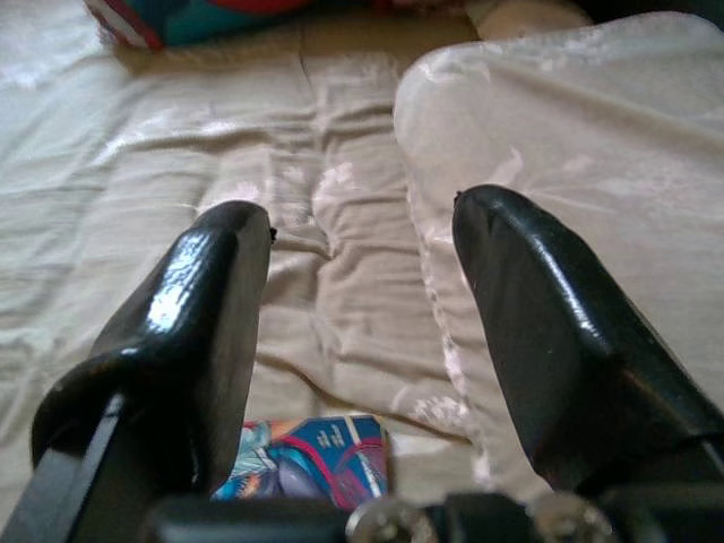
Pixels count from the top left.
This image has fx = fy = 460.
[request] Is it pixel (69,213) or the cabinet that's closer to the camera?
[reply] I don't see a cabinet.
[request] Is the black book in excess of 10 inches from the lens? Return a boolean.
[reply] This image doesn't seem to have a black book in it.
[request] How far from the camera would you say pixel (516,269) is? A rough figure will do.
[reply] Roughly 3 inches from the viewpoint.
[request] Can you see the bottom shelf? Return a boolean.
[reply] false
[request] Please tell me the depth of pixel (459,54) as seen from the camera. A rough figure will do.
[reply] Pixel (459,54) sits about 20 inches away.
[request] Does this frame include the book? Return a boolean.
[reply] true
